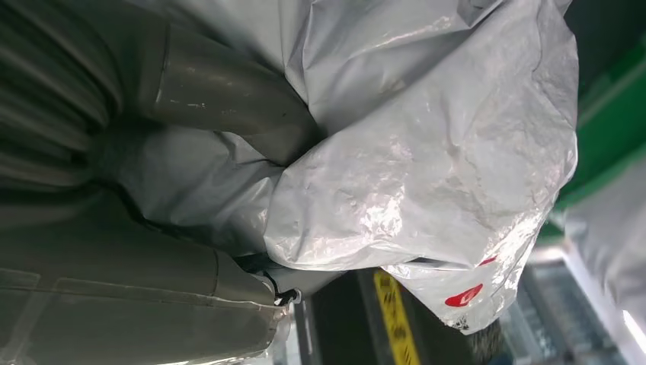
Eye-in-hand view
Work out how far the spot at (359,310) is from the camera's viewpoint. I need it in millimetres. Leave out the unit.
321
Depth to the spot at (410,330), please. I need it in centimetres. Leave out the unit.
31.5
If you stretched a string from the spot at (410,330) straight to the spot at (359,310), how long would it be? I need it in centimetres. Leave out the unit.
5.2
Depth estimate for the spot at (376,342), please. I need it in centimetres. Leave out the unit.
30.5
